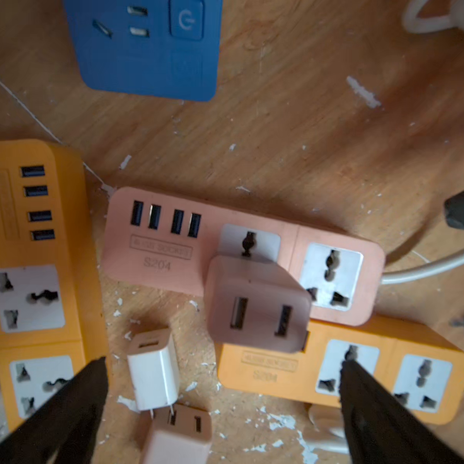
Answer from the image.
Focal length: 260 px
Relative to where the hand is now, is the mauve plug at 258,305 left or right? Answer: Right, I think.
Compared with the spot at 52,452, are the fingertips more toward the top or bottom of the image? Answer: The fingertips are closer to the top edge than the spot at 52,452.
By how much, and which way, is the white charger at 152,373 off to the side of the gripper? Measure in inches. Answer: 1.6in left to line up with the white charger at 152,373.
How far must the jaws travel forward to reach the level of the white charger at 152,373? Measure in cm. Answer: 4.0cm in the pointing direction.
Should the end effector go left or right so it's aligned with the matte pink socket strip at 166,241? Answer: Should be left.
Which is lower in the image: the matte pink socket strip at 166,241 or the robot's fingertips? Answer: In the image, the robot's fingertips appear lower than the matte pink socket strip at 166,241.
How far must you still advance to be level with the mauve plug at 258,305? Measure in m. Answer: 0.015m forward.
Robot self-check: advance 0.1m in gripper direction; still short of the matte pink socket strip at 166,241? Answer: no
